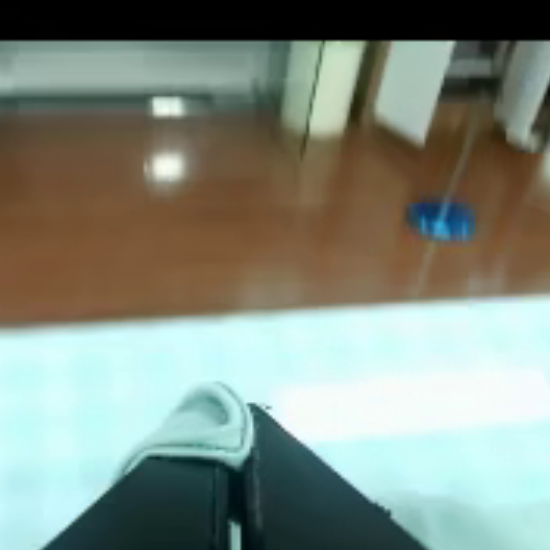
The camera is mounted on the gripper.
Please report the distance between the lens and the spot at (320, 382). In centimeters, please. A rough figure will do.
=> 91
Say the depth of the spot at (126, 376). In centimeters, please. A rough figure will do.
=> 88
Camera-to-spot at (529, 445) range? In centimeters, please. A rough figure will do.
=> 87
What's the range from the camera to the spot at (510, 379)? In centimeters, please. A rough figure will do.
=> 96
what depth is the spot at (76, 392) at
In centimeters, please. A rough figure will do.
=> 85
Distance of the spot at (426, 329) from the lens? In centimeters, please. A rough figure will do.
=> 101
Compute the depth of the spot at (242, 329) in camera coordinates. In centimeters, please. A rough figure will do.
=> 97
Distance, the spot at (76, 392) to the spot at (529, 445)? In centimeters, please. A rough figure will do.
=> 53
